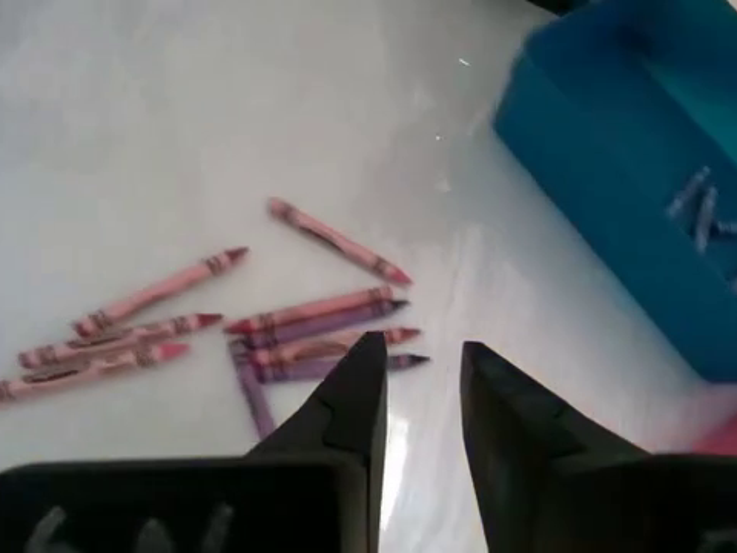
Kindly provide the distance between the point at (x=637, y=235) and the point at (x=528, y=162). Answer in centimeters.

Around 8 centimeters.

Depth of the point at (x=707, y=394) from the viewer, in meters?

Around 0.31 meters.

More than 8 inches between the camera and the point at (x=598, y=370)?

Yes.

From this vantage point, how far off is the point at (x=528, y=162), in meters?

Around 0.33 meters.

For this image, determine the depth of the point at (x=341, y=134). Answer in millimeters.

Around 322 millimeters.

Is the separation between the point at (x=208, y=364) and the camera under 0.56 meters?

Yes.

